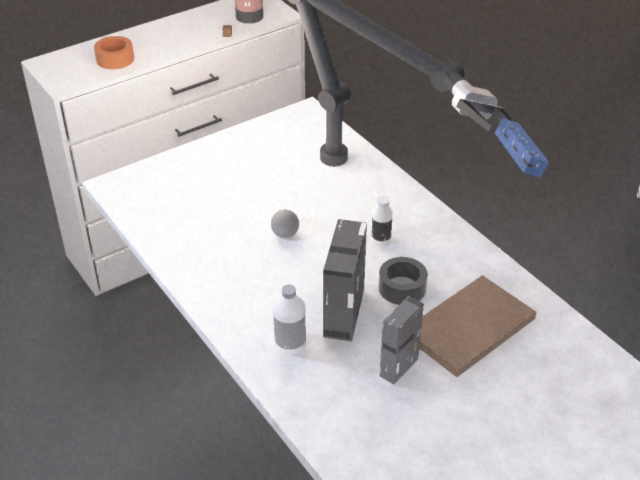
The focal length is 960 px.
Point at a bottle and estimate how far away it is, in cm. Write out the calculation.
Position in the image: (289, 321)
Edge pixels: (273, 319), (305, 319)
Apparent span = 305 - 273 = 32 px
Physical span ≈ 6.7 cm
Distance = focal length * physical span / apparent span = 960 * 6.7 / 32 = 201.0 cm
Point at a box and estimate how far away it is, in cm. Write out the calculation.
Position in the image: (344, 279)
Edge pixels: (341, 339), (346, 220)
Apparent span = sqrt((346 - 341)^2 + (339 - 220)^2) = 119 px
Physical span ≈ 25.8 cm
Distance = focal length * physical span / apparent span = 960 * 25.8 / 119 = 208.1 cm
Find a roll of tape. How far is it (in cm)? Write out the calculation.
Position in the image: (402, 270)
Edge pixels: (379, 281), (426, 281)
Apparent span = 426 - 379 = 47 px
Physical span ≈ 10.6 cm
Distance = focal length * physical span / apparent span = 960 * 10.6 / 47 = 216.5 cm
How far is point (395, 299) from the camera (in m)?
2.175
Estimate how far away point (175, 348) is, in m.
3.024
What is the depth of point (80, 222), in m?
2.990
